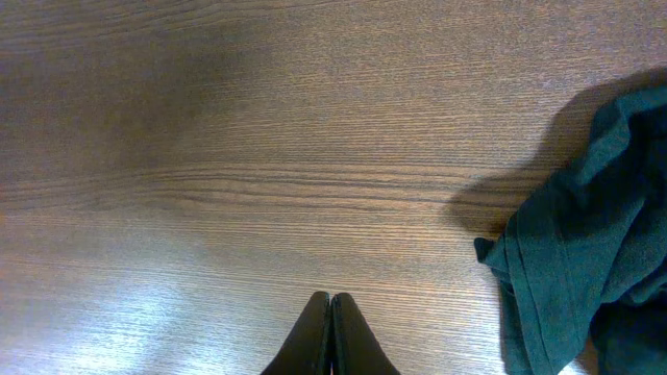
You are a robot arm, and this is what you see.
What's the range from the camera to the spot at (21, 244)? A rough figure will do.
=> 38 cm
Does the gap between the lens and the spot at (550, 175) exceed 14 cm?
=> Yes
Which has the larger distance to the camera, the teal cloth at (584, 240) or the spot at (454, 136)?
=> The spot at (454, 136)
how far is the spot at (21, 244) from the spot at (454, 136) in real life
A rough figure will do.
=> 48 cm
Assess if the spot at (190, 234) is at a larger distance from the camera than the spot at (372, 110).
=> Yes
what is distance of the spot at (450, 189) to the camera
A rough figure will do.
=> 26 cm
